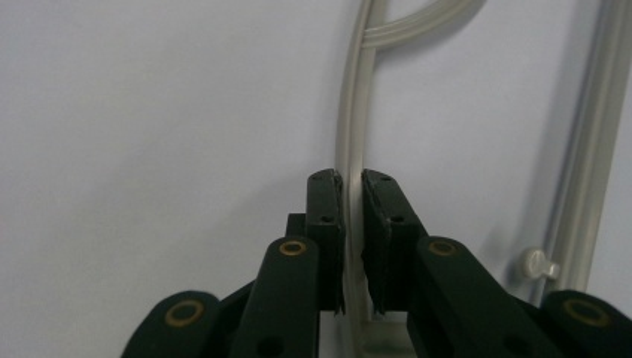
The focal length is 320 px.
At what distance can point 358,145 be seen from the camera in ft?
0.34

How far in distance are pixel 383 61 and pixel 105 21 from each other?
0.373 feet

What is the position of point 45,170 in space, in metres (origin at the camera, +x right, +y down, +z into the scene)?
(-0.096, -0.003, 0.113)

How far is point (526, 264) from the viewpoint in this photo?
9.0 centimetres

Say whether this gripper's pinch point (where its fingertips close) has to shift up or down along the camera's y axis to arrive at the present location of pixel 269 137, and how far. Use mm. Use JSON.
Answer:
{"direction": "up", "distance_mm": 22}

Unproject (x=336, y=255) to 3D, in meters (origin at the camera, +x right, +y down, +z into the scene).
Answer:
(0.004, 0.017, 0.074)

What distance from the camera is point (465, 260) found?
0.06 m

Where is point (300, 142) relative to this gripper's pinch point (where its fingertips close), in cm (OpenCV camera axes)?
(-1.5, -2.1, 0.4)

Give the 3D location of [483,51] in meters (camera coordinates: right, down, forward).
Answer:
(0.067, -0.051, 0.128)

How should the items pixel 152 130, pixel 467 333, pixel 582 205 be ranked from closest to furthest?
pixel 467 333, pixel 582 205, pixel 152 130

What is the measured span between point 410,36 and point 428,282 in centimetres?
9.8

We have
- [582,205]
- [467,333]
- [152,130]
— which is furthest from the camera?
[152,130]

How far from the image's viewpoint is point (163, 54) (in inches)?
4.98

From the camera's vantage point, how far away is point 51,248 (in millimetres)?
106

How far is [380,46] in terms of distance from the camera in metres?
0.12

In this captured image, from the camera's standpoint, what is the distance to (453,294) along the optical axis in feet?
0.18

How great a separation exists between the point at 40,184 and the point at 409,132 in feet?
0.43

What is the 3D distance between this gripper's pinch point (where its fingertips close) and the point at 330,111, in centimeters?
3.4

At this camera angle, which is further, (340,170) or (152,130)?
(152,130)

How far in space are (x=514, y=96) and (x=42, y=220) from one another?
0.575 feet

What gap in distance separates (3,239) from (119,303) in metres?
0.05

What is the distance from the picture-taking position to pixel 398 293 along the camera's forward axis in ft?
0.24

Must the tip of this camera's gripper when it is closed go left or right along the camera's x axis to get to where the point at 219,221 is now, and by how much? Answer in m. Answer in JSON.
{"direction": "left", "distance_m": 0.042}

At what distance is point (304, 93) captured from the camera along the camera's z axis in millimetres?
122

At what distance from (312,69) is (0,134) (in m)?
0.12

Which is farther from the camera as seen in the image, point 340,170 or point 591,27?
point 591,27

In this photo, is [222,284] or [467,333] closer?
[467,333]
